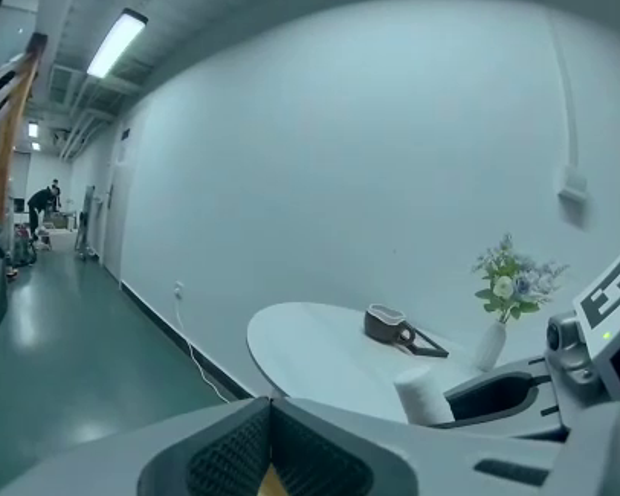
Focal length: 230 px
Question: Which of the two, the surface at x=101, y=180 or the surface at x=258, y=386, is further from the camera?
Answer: Farther: the surface at x=101, y=180

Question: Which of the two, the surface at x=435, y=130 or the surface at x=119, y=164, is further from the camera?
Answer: Farther: the surface at x=119, y=164

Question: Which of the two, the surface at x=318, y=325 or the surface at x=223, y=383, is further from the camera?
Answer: Farther: the surface at x=223, y=383

